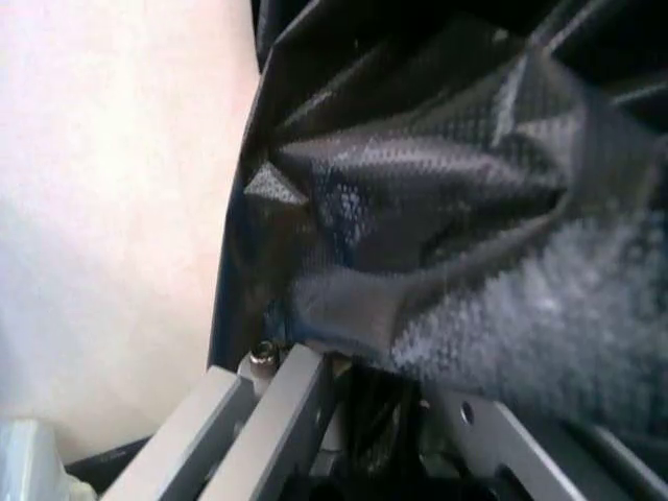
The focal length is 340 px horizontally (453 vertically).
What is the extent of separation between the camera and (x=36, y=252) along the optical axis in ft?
1.07

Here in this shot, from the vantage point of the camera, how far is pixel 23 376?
374mm

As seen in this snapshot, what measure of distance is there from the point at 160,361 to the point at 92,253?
131mm

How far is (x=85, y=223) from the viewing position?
330 mm

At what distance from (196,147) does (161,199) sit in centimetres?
5.6

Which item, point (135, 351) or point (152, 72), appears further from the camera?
point (135, 351)

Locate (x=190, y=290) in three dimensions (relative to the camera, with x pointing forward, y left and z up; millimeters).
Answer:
(393, 164, -33)

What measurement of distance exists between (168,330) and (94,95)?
207 mm

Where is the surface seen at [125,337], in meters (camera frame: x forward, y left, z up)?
(0.393, 0.240, -0.075)

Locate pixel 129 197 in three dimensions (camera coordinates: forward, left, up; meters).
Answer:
(0.333, 0.199, 0.040)

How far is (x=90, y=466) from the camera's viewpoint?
17.55 inches

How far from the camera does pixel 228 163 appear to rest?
1.142ft

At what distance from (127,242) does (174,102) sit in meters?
0.12

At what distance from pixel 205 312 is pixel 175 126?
0.560 feet

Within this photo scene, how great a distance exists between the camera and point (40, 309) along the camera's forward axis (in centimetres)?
35.0

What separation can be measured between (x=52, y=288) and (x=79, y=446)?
188 mm

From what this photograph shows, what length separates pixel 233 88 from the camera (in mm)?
320

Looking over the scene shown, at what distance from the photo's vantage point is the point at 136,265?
36.2 cm

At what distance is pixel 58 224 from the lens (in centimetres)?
32.3

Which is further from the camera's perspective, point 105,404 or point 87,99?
point 105,404

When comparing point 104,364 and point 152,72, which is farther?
point 104,364
